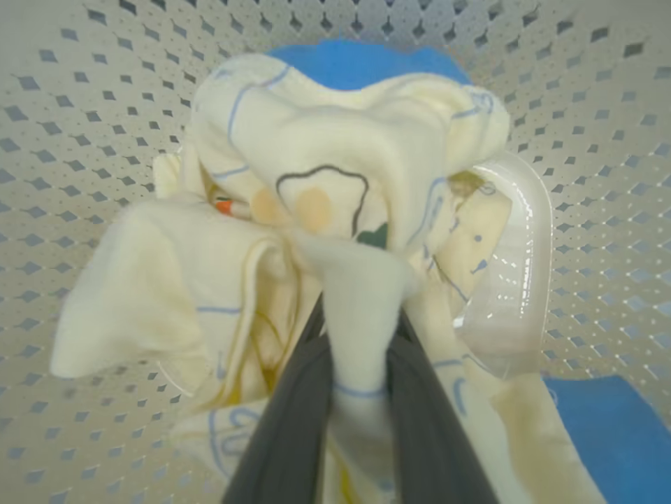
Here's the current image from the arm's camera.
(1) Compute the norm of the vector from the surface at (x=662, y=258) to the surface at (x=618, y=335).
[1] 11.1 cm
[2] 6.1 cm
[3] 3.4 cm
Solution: [3] 3.4 cm
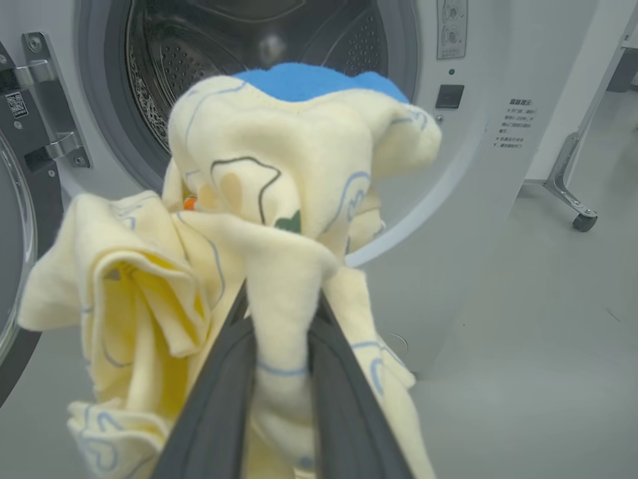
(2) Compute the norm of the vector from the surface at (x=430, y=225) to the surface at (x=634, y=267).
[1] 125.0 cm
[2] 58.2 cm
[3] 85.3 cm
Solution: [3] 85.3 cm
